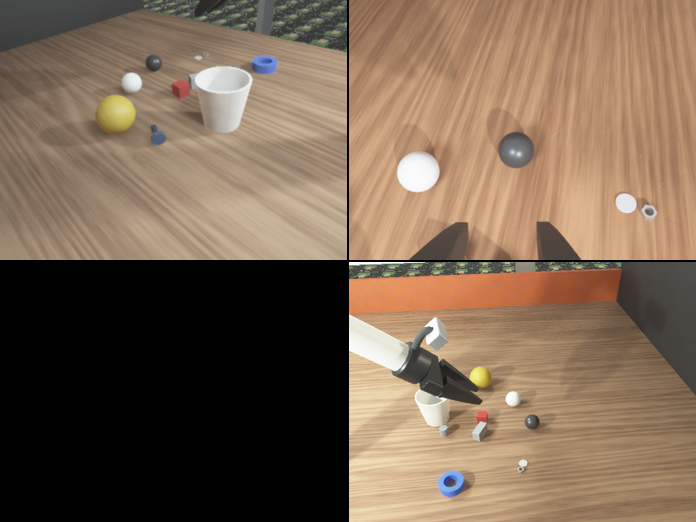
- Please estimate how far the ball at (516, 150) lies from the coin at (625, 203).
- 12.2 cm.
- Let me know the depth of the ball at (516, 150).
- 33.1 cm.
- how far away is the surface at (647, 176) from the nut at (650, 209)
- 3.8 cm.
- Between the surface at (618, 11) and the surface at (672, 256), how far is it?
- 37.5 cm.
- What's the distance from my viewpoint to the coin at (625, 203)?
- 32.3 cm.
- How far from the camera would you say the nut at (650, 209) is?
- 31.6 cm.
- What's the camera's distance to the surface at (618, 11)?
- 51.3 cm.
